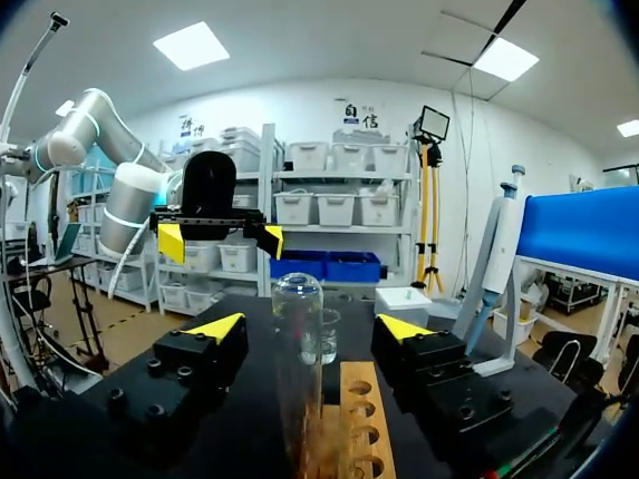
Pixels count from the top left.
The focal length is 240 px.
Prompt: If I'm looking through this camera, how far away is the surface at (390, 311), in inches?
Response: 17.9 in.

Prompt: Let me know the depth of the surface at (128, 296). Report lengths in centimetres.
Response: 199.1 cm.

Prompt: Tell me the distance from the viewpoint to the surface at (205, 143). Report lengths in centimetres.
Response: 183.1 cm.

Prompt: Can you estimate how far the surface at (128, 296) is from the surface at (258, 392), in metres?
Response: 2.757 m.

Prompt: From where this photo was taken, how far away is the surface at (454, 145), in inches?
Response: 85.4 in.

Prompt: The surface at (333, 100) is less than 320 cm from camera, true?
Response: Yep.

